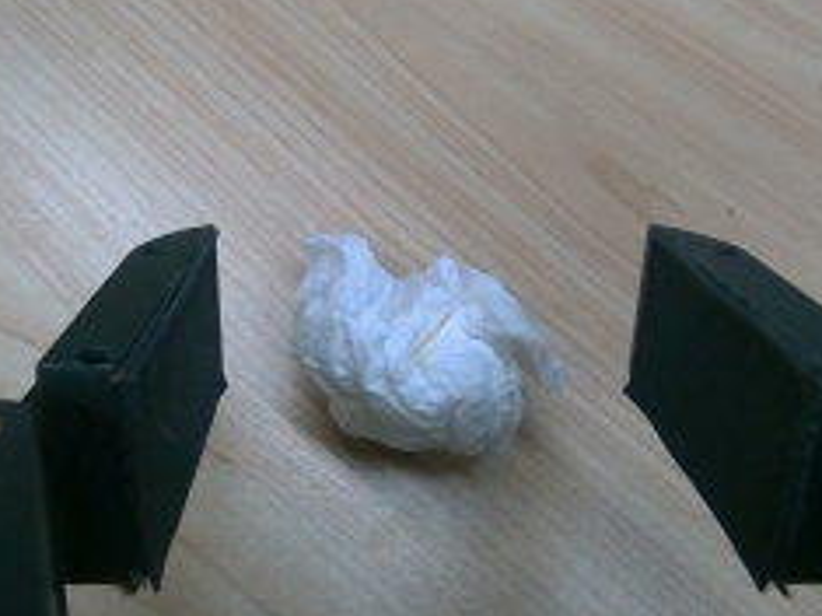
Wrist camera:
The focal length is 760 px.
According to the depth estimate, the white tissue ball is 110 millimeters from the camera.
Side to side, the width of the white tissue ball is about 42 millimeters.
